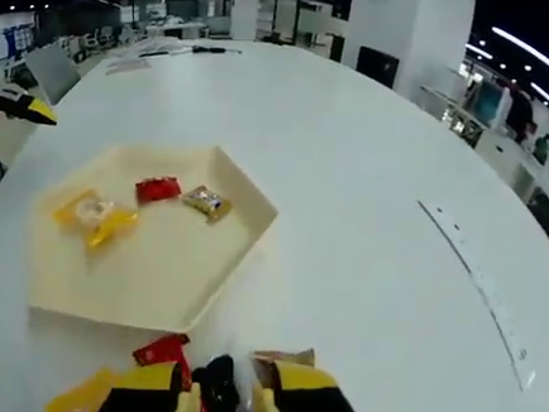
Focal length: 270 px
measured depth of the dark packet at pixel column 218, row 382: 12.3cm
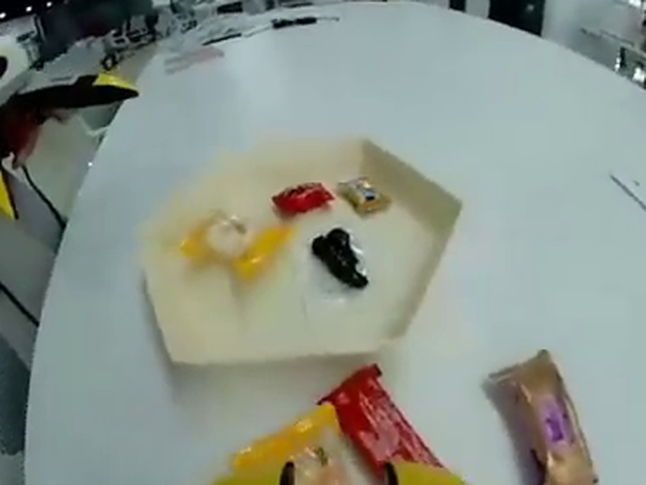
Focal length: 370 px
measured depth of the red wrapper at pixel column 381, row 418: 15.1cm
